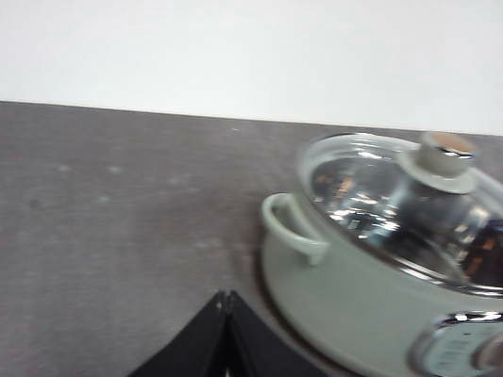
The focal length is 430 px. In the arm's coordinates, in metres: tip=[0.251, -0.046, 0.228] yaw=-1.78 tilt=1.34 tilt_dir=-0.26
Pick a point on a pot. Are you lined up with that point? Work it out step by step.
Pot: pixel (360, 294)
Going straight down, the gripper lands: below the picture
Offset right in the picture: about 0.129 m
Offset up in the picture: about 0.149 m
Picture right, in the arm's axes = (cos(yaw), sin(yaw)) = (cos(-1.78), sin(-1.78)) = (-0.208, -0.978)
Picture up, in the arm's axes = (-sin(yaw), cos(yaw)) = (0.978, -0.208)
Move = offset right * picture right + offset up * picture up = 0.129 * (-0.208, -0.978) + 0.149 * (0.978, -0.208) = (0.119, -0.157) m
New position = tip + move = (0.251, -0.046) + (0.119, -0.157) = (0.370, -0.203) m
Length of the move = sqrt(0.119^2 + (-0.157)^2) = 0.197 m
Lined up (within 0.02 m)? 0.197 >= 0.02, so no
